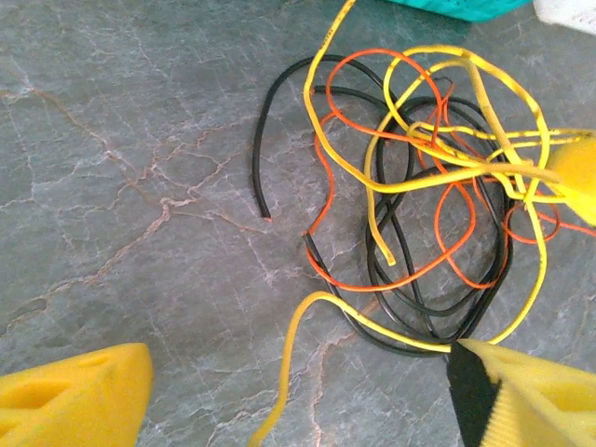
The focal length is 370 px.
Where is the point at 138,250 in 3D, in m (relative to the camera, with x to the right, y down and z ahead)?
(-0.061, 0.010, 0.143)

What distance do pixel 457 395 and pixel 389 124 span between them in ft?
0.519

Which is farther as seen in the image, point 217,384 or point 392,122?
point 392,122

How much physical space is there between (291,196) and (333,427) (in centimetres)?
10.6

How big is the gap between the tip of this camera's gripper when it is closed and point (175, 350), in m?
0.068

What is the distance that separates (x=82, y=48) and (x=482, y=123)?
9.42 inches

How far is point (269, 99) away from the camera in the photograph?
0.593 ft

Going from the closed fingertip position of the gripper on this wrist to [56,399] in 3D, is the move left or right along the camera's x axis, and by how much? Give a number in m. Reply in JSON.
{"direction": "left", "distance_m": 0.044}

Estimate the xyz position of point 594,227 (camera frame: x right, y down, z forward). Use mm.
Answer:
(234, 3, 282)

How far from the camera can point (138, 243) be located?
0.143 metres

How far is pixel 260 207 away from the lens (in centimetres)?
16.7

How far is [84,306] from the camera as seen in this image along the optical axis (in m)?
0.131

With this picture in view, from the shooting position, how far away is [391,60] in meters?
0.225

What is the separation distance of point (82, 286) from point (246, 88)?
0.113 meters

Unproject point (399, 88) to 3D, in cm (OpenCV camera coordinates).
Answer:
(6.4, -8.3, 22.3)

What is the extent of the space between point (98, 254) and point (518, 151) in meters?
0.274

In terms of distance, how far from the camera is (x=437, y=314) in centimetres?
19.4

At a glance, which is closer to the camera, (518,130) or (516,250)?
(516,250)

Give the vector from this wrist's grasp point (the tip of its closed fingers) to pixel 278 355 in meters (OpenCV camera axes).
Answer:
(-0.007, 0.022, 0.064)

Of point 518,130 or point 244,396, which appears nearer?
point 244,396

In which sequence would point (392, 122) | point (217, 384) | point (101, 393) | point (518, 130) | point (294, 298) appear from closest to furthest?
point (101, 393)
point (217, 384)
point (294, 298)
point (392, 122)
point (518, 130)

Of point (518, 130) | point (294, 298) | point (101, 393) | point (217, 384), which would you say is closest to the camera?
point (101, 393)

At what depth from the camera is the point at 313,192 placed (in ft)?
0.596

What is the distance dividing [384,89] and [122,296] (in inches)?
6.67

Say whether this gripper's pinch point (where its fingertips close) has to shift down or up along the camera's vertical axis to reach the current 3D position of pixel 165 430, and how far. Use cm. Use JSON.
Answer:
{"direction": "down", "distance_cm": 4.2}

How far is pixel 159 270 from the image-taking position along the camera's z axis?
5.69 inches

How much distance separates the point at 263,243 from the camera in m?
0.165
